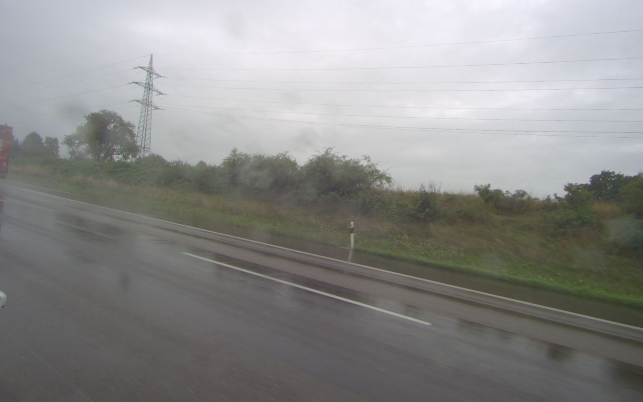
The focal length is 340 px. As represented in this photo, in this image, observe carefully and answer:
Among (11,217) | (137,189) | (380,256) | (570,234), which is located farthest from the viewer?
(137,189)

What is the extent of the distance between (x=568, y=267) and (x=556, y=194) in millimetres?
5357

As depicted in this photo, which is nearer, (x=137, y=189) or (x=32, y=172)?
(x=32, y=172)

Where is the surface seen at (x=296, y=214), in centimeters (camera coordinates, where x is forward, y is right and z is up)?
(2114, -158, -84)

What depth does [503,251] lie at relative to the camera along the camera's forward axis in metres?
14.4

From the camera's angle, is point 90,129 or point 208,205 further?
point 90,129

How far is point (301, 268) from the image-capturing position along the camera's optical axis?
8150 mm

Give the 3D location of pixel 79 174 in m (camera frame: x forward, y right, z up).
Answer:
(36.31, -25.57, 2.70)

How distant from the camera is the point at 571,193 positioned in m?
16.5

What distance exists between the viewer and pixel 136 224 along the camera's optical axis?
40.1 ft

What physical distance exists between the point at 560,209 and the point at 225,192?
21778 mm

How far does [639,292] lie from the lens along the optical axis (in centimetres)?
1126

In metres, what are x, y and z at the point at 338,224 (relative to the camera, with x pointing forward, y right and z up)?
(18.71, 0.94, -1.25)

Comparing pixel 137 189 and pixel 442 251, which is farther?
pixel 137 189

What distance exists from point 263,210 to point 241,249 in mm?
11839

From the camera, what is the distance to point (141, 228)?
456 inches

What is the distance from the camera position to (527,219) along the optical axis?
16.8m

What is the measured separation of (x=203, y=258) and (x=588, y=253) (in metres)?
14.7

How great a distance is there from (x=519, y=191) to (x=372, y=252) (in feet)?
32.5

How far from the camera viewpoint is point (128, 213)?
16.7 meters

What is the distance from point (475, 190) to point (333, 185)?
338 inches

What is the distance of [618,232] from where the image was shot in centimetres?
1364

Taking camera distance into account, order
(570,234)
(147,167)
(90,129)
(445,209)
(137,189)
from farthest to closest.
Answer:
(90,129) > (147,167) > (137,189) > (445,209) > (570,234)
